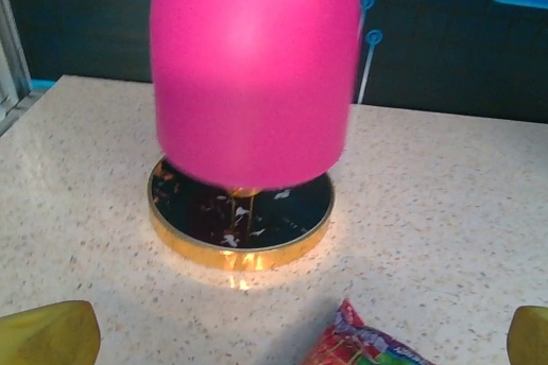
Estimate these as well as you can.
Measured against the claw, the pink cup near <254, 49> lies left.
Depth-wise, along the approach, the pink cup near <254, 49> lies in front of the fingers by 6.8 cm.
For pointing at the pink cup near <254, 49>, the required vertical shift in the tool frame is up.
